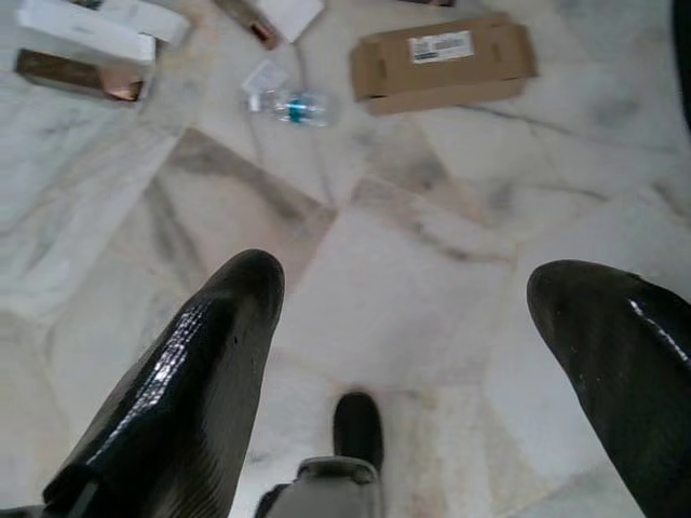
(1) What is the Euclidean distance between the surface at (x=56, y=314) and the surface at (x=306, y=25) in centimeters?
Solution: Looks like 66.6 cm.
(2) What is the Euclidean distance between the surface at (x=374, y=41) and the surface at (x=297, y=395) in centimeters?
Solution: Looks like 61.4 cm.
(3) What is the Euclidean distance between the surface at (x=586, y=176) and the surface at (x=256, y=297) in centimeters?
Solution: Looks like 85.0 cm.
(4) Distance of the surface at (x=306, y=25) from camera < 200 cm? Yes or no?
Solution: yes
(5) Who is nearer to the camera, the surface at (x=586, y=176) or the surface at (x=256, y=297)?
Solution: the surface at (x=256, y=297)
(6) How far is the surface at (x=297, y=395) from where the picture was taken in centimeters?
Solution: 66.3 cm or so.
